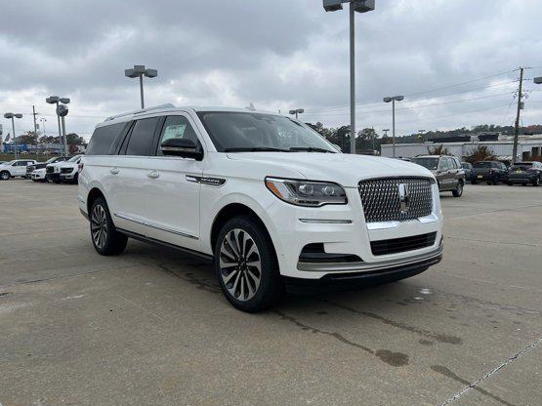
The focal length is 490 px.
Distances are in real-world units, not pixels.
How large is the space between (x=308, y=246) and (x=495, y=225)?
311 inches

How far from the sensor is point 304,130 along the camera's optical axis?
6042mm

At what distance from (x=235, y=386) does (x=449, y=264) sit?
4258 millimetres

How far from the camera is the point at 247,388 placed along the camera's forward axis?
310 cm

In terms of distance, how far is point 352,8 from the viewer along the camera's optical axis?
14.0 meters

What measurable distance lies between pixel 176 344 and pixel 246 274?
2.99ft

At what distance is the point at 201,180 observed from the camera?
4.87 m

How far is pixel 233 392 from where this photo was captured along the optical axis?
120 inches

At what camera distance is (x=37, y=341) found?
12.8 ft

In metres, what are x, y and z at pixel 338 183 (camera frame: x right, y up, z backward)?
(0.54, 0.15, -3.95)

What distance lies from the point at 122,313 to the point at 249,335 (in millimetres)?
1312

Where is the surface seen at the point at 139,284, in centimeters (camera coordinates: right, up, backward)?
(-146, -91, -553)

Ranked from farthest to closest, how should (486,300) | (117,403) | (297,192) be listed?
(486,300)
(297,192)
(117,403)

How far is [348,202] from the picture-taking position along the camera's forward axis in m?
3.94

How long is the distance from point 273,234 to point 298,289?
0.49 m

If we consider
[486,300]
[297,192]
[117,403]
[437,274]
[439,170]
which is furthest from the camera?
[439,170]

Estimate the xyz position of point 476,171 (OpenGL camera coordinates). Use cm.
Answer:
(1339, 207, -3193)

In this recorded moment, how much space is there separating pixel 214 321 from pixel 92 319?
1088 millimetres

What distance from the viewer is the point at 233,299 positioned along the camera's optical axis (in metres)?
4.55

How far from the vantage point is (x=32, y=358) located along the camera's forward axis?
3.58 m

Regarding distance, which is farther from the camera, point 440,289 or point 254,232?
point 440,289

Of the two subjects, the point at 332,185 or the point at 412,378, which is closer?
the point at 412,378

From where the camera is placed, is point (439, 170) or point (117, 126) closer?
point (117, 126)
